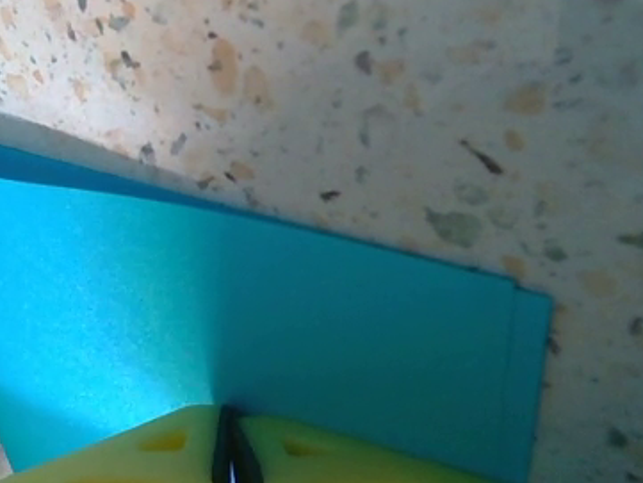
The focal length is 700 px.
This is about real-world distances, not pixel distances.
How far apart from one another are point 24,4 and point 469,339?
0.06 m

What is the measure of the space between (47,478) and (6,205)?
0.04 metres

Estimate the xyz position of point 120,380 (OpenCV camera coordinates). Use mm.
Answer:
(-29, 20, 100)

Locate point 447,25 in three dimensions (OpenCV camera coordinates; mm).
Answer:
(10, -16, 53)

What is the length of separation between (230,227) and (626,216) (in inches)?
1.46

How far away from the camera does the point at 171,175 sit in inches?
3.03

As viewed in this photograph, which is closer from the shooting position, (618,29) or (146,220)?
(618,29)

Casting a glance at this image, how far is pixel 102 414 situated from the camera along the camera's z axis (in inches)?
4.25

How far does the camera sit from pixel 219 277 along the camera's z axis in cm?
7.8

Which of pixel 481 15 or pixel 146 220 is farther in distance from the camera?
pixel 146 220

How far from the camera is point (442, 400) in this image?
0.234 ft

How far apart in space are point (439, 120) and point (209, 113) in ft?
0.08

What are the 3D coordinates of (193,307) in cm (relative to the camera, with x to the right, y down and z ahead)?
(-1.5, 0.8, 8.3)

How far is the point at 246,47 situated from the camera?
0.06 meters

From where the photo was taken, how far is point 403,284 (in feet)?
0.22

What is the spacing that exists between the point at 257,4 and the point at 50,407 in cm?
8.5

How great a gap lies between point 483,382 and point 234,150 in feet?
0.11

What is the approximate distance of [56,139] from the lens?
8.5 cm

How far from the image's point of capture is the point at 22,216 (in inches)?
3.55

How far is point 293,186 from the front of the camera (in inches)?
2.71

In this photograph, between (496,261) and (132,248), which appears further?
(132,248)
